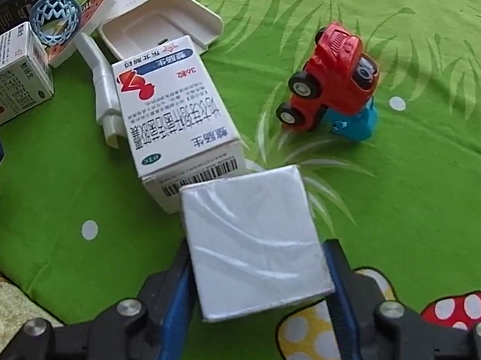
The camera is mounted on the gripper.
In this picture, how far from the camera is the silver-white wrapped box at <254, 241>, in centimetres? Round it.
It's 10 cm away.

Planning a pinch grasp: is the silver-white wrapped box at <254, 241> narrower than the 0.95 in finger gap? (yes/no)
No

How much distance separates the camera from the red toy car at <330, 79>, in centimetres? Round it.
Approximately 13 cm.

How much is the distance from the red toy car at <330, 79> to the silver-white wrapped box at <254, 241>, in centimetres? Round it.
Straight line: 7 cm.

